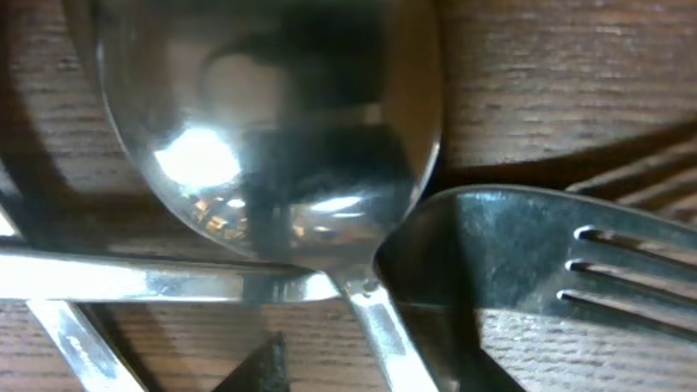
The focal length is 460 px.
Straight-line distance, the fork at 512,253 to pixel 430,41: 1.6 inches.
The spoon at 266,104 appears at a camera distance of 2.3 inches.
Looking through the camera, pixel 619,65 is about 2.5 inches away.
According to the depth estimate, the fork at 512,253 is 3.1 inches from the camera.
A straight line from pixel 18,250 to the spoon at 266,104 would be 2.3 inches long.
